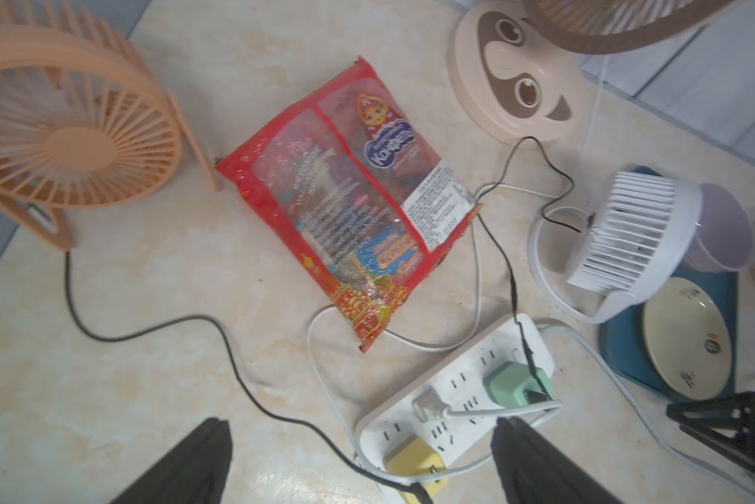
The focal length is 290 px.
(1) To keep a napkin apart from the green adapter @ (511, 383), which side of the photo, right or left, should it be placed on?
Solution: left
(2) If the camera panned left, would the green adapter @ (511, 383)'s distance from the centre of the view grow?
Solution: yes
